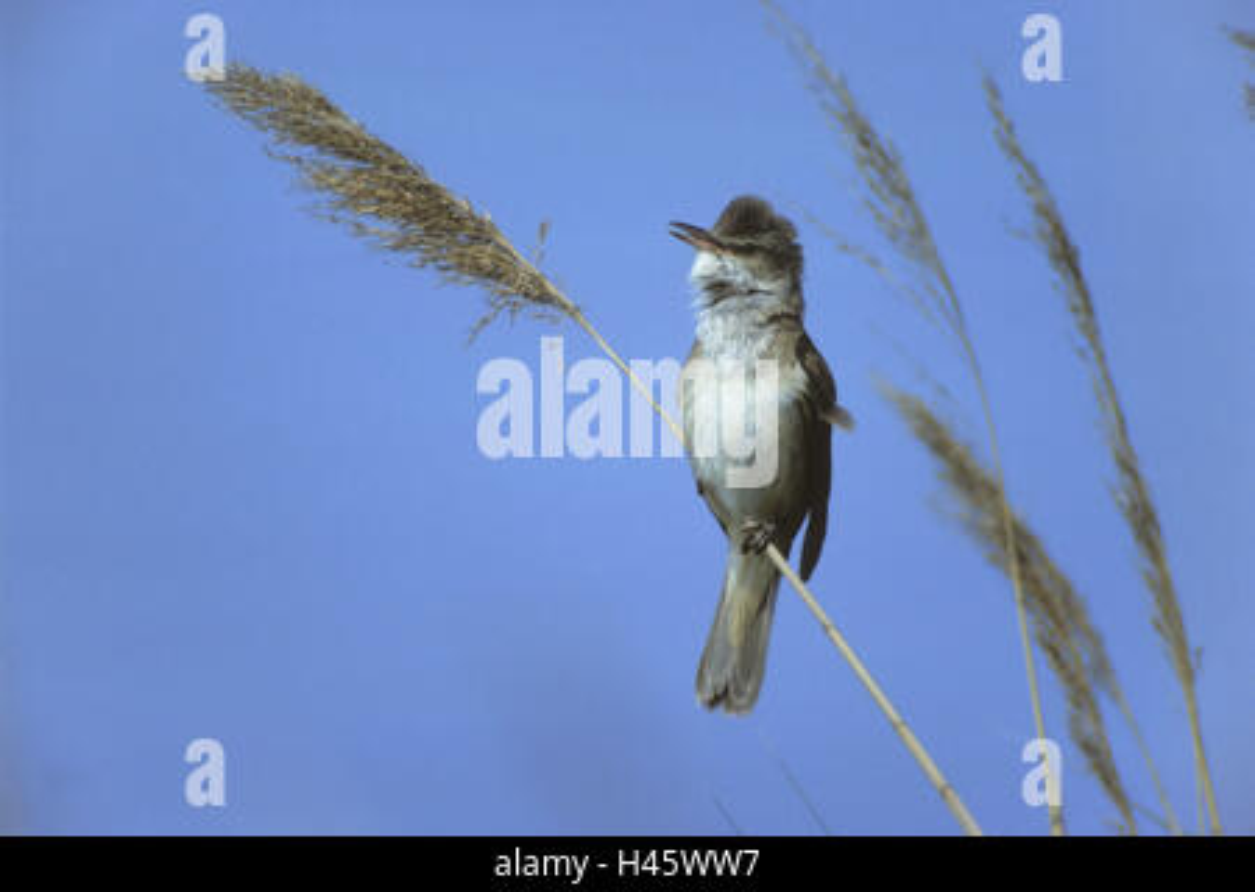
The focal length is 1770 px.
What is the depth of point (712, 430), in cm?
62.2
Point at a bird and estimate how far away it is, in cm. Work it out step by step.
Position in the image: (759, 408)
Opposite edges: (748, 709), (754, 196)
Size in pixels = sqrt((754 - 748)^2 + (709 - 196)^2) = 513 px
Physical size: about 18.0 cm
Distance = focal length * physical size / size in pixels = 1770 * 18.0 / 513 = 62.1 cm
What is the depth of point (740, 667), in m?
0.598
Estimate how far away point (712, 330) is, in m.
0.620
